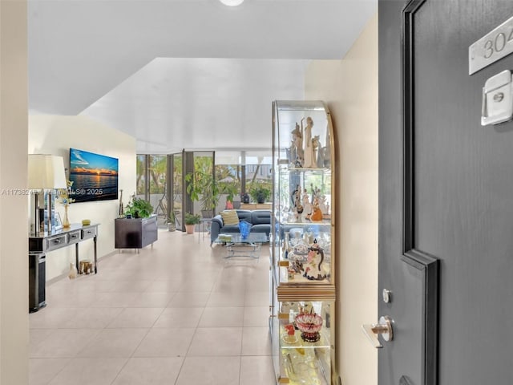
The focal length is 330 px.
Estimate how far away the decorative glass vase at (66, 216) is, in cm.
449.6
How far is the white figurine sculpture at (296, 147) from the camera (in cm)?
228.3
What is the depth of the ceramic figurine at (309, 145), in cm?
225.0
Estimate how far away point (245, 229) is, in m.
6.289
